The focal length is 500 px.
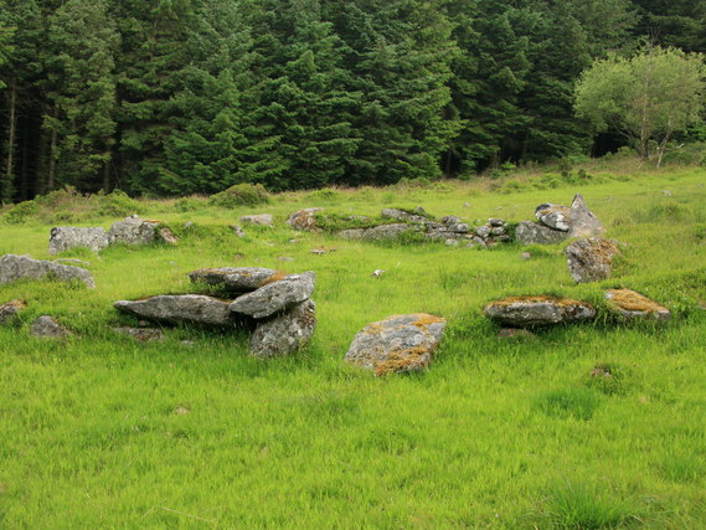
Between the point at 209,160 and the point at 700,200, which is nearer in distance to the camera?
the point at 700,200

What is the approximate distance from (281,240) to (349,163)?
31033 mm

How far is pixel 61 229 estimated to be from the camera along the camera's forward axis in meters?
16.6

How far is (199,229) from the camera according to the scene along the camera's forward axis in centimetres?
1869

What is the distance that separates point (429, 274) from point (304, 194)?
21540 mm

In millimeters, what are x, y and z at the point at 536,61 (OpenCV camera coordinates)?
(21678, -24068, 60145)

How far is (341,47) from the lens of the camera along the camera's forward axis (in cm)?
4830

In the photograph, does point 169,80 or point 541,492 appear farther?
point 169,80

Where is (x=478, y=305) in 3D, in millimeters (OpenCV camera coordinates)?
(2398, 785, 9721)

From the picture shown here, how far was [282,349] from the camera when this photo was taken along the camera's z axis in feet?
27.2

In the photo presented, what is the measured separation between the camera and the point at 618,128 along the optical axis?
53775 millimetres

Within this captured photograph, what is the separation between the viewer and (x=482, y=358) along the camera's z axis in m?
8.02

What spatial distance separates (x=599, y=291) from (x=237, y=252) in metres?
11.1

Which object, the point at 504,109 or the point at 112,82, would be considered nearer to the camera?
the point at 112,82

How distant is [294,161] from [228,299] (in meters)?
37.8

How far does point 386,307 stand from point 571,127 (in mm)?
53706

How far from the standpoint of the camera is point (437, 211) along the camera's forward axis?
2381 cm

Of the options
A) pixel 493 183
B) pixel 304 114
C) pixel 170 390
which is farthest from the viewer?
pixel 304 114

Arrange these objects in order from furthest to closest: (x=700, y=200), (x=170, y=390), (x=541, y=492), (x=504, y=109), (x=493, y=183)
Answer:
(x=504, y=109)
(x=493, y=183)
(x=700, y=200)
(x=170, y=390)
(x=541, y=492)

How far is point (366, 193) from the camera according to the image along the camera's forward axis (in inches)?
1229

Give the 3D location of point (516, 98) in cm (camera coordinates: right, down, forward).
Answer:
(1920, -1953, 5966)

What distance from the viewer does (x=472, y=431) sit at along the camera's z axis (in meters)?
5.78

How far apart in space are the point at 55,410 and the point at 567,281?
1008cm
